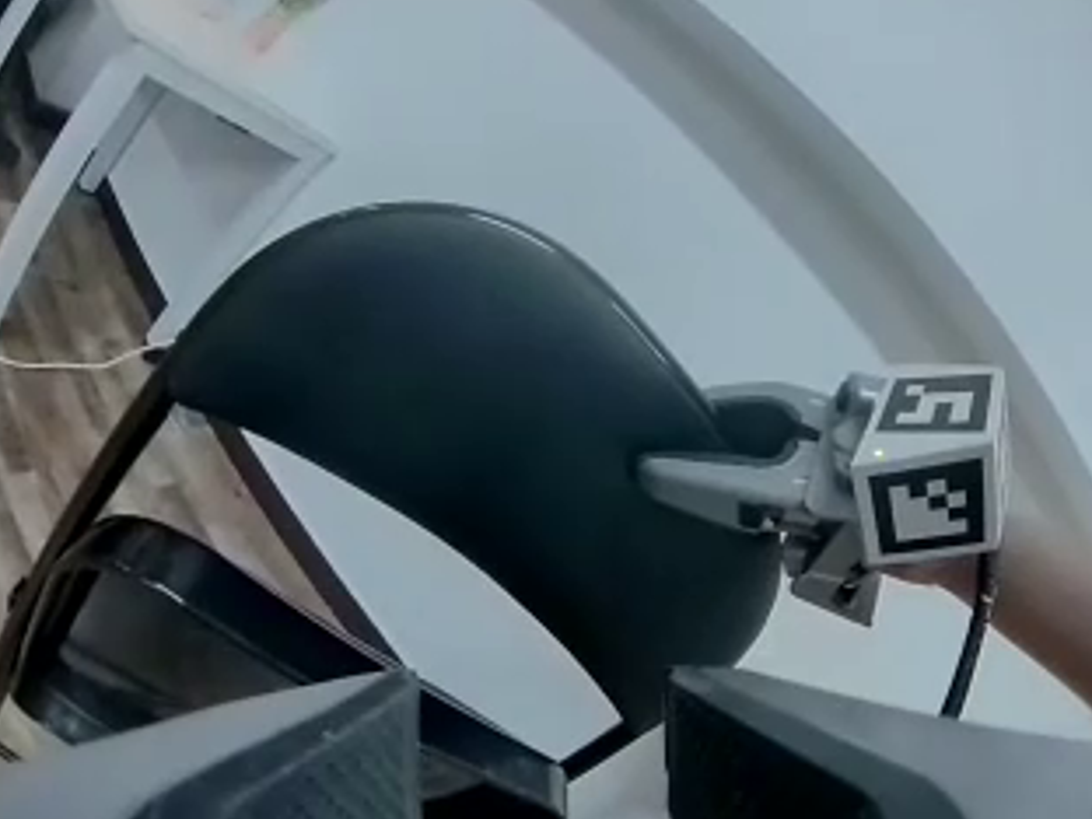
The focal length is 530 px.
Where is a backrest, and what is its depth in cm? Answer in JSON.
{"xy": [439, 355], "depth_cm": 27.9}
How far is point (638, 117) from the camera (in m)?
1.017
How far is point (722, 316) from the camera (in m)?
1.001
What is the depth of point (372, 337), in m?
0.273
